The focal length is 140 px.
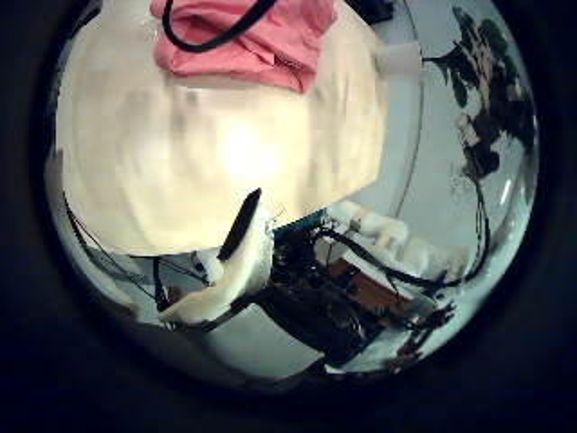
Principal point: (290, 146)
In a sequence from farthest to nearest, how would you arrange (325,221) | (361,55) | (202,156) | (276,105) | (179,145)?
1. (325,221)
2. (361,55)
3. (276,105)
4. (202,156)
5. (179,145)

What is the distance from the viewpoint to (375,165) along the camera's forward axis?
26.05 inches

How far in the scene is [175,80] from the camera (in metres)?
0.157

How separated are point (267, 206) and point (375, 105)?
59.6 centimetres

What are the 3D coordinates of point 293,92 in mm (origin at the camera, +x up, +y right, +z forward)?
(116, 5, 287)

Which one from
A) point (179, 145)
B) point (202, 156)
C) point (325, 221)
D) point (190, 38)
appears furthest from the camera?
point (325, 221)

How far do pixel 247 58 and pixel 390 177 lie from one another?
1.314 metres

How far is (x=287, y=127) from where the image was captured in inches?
11.65

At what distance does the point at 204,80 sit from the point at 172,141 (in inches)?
4.39

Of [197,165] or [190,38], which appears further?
[197,165]

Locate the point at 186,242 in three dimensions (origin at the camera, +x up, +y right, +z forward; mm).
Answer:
(-203, -219, 200)

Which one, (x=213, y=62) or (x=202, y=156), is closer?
(x=213, y=62)

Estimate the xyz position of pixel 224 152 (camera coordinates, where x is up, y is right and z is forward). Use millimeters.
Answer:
(-11, -117, 228)

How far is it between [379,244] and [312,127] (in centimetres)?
41.4

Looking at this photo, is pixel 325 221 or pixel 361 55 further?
pixel 325 221

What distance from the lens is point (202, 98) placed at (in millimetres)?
190

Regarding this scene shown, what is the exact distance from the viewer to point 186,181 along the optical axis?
0.195 metres

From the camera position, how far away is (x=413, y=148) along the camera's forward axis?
0.839 meters

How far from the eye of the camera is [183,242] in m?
0.194

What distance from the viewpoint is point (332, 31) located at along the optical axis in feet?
1.050

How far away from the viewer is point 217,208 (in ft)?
0.772

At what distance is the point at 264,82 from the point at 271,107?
0.051m

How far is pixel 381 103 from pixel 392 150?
62.8 centimetres
